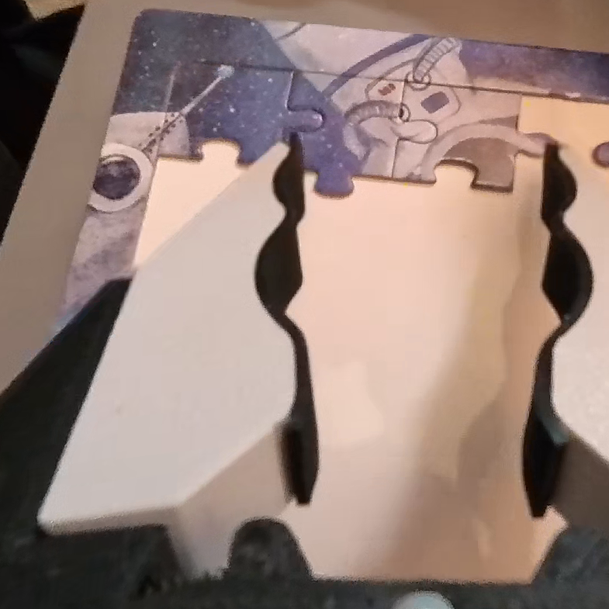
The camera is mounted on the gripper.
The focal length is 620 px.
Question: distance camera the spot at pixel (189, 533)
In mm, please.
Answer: About 71 millimeters

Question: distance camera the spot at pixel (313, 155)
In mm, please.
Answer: About 163 millimeters

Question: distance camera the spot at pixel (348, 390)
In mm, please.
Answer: About 155 millimeters

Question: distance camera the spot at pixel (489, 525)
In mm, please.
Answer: About 146 millimeters

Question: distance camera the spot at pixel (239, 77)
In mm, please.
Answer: About 169 millimeters

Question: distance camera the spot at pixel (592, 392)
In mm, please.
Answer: About 72 millimeters

